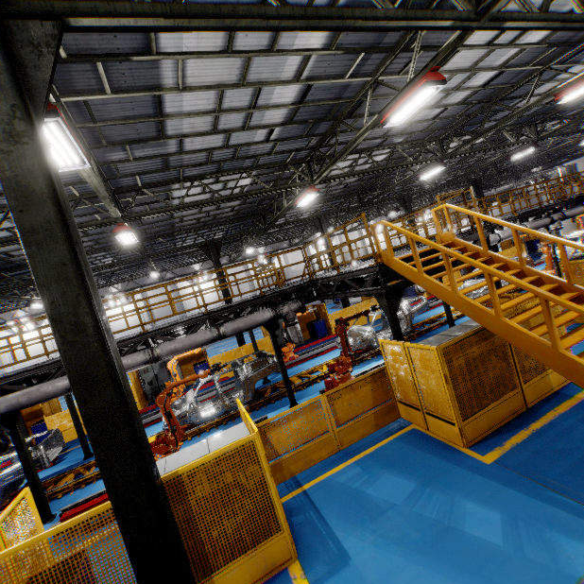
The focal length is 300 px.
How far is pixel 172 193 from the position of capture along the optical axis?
1220 centimetres

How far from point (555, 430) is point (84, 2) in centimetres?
1021

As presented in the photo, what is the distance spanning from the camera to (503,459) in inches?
230

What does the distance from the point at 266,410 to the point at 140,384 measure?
10.2 meters

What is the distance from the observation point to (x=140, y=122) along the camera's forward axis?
7201 millimetres

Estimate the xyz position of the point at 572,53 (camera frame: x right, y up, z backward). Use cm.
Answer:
(985, 840, -1081)

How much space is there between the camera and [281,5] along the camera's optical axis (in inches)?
171

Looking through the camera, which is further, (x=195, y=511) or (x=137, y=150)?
(x=137, y=150)

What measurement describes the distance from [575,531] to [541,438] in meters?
2.14

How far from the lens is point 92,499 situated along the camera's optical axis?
8245 mm

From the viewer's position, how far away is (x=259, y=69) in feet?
22.3

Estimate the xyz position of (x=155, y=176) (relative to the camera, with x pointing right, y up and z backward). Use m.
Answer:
(-4.69, 3.97, -10.31)

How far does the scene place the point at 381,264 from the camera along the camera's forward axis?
772 cm

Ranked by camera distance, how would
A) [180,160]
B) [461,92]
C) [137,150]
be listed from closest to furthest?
1. [137,150]
2. [180,160]
3. [461,92]

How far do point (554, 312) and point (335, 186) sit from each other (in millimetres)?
14037

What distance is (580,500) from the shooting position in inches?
183

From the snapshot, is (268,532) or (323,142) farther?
(323,142)

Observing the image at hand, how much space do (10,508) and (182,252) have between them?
867 inches

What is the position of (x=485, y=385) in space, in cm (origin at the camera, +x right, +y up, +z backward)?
(426, -205, -672)

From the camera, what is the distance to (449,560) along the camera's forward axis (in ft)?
14.2

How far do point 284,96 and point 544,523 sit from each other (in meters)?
10.1

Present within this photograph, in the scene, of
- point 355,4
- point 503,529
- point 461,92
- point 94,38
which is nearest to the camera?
point 503,529

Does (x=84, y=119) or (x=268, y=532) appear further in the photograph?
(x=84, y=119)
